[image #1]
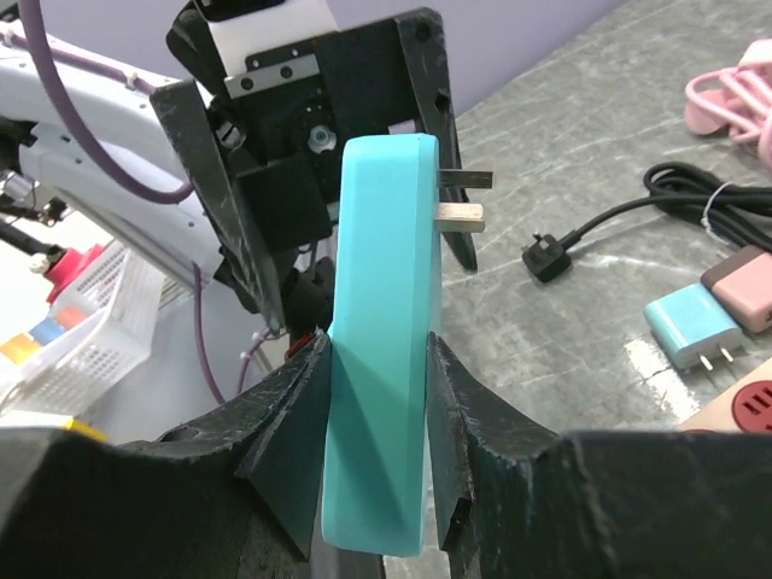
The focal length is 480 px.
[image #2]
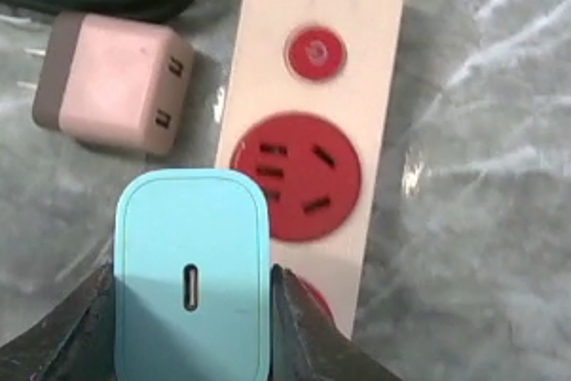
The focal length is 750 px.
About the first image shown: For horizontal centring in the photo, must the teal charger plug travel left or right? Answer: Left.
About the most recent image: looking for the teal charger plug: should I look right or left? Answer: Left.
